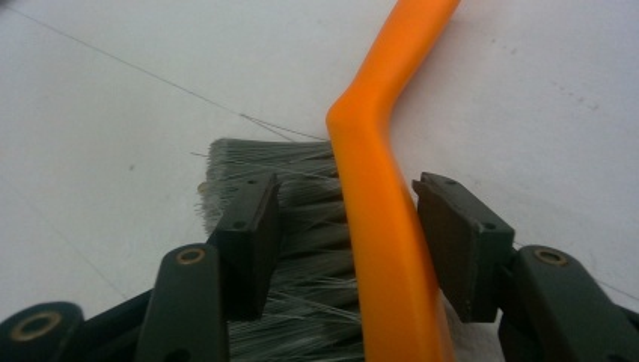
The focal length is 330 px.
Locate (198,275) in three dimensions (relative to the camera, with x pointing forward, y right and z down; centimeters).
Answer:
(6.2, -2.3, 1.8)

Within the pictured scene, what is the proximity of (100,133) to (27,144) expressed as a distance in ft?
0.171

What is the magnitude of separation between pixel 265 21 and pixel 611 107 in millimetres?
153

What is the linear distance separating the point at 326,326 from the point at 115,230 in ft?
0.372

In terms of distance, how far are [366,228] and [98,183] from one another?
0.145 metres

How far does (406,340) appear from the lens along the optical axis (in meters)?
0.073

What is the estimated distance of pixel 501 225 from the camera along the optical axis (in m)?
0.068

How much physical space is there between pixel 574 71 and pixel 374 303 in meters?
0.115

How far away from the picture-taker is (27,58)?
22.0cm

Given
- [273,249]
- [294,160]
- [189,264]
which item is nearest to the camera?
[189,264]

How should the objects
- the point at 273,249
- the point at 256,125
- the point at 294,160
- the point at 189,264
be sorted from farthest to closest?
the point at 256,125
the point at 294,160
the point at 273,249
the point at 189,264

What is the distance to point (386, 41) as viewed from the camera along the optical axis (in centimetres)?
11.1

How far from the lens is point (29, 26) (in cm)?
23.4

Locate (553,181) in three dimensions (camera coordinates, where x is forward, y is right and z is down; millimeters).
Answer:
(109, 79, 0)

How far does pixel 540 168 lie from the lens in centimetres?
11.2

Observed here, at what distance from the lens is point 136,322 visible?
62 millimetres

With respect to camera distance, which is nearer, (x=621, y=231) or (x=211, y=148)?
(x=621, y=231)

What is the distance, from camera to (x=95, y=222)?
0.508 feet

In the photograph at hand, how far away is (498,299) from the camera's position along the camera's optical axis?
0.227ft

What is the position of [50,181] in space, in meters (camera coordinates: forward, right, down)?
(0.172, -0.142, 0.001)

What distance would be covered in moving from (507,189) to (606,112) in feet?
0.143

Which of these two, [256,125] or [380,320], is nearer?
[380,320]
